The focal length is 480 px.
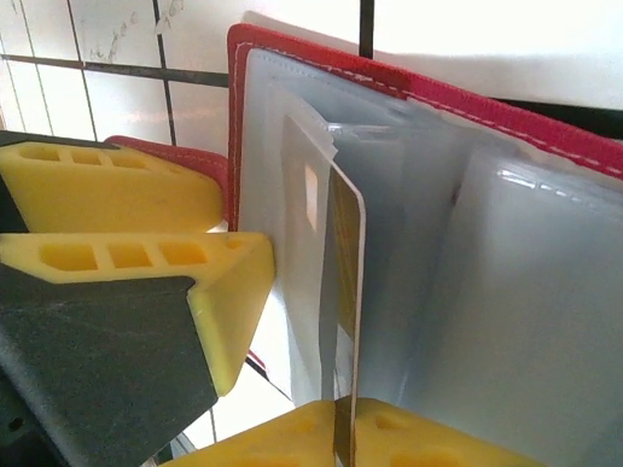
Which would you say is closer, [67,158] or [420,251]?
[420,251]

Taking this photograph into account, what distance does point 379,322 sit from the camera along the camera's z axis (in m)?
0.092

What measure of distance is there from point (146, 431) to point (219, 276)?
39mm

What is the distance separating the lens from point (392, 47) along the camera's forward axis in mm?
90

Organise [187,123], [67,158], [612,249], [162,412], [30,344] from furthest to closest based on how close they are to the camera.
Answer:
[187,123] > [67,158] > [162,412] > [30,344] > [612,249]

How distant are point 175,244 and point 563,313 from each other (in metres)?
0.082

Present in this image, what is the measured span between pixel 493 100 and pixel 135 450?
0.338 ft

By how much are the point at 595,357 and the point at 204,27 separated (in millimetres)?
131

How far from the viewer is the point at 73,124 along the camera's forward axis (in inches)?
11.27

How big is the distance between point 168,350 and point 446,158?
6.7 cm

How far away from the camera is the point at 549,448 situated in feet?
0.251

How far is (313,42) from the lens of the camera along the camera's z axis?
0.107 meters

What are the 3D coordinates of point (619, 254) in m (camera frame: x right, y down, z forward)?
(0.041, 0.003, 0.062)

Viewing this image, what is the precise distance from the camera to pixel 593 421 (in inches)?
2.72

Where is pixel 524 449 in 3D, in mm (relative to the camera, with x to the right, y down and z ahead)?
(38, 38, 81)

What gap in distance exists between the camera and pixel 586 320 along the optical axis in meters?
0.067

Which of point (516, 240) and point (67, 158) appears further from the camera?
point (67, 158)

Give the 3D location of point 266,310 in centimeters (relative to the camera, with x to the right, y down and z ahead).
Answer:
(-1.5, 2.5, 15.5)

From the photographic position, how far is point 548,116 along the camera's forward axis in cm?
7.0

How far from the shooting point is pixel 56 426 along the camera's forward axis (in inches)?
3.69

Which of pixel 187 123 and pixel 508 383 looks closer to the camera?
pixel 508 383

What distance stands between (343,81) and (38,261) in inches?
2.73

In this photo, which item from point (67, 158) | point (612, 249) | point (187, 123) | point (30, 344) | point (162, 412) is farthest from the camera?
point (187, 123)
